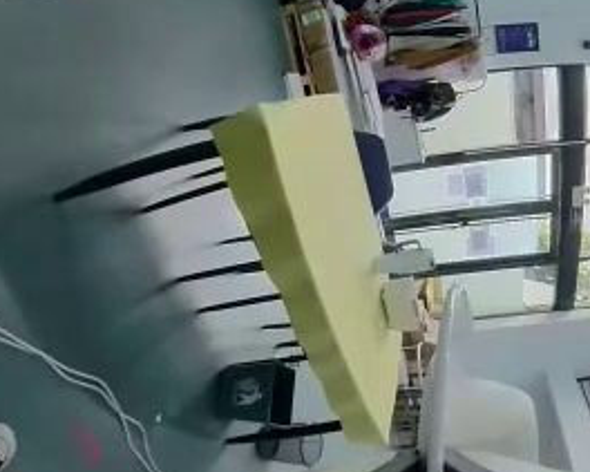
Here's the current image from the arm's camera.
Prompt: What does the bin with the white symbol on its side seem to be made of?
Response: Dark plastic

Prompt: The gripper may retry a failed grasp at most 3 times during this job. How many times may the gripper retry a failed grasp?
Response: It may retry a failed grasp at most 3 times.

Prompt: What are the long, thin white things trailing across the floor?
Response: Cables

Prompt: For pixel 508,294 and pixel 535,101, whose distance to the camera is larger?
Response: Looks like pixel 508,294.

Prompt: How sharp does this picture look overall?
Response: It looks rather soft and blurry, with little fine detail.

